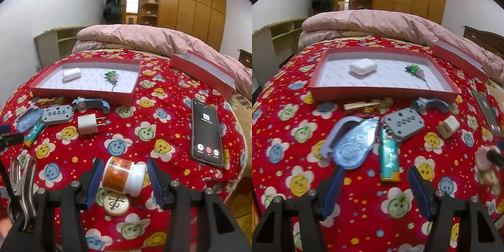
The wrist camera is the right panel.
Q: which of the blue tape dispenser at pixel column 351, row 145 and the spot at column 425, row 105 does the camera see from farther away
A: the spot at column 425, row 105
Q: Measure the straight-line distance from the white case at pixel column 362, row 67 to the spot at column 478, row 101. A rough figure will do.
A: around 328 mm
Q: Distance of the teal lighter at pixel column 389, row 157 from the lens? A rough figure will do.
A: around 146 mm
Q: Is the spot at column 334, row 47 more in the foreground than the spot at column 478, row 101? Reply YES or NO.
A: NO
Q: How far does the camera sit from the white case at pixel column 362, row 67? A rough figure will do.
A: around 230 mm
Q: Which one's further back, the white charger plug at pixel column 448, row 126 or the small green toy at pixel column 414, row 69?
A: the small green toy
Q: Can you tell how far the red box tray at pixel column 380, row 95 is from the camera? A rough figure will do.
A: around 195 mm
